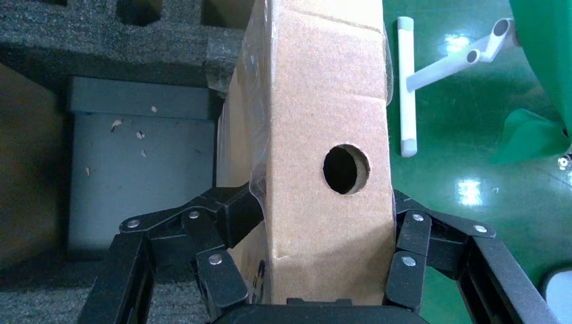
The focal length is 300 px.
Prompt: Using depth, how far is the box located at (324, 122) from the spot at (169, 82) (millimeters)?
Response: Estimated: 307 millimeters.

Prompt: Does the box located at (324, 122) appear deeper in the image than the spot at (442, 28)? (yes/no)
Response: No.

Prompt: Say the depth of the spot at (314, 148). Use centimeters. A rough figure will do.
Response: It's roughly 11 centimeters from the lens.

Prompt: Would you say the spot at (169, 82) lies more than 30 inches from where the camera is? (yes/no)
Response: No.

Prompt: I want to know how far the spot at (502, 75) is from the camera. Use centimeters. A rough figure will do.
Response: Somewhere near 124 centimeters.

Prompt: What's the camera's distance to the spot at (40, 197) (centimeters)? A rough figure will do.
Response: Estimated at 35 centimeters.

